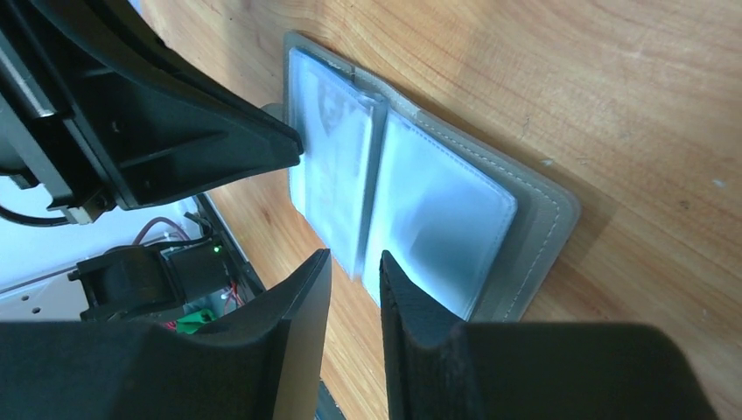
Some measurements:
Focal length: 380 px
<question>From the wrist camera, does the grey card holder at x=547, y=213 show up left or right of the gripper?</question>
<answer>Right for the grey card holder at x=547, y=213.</answer>
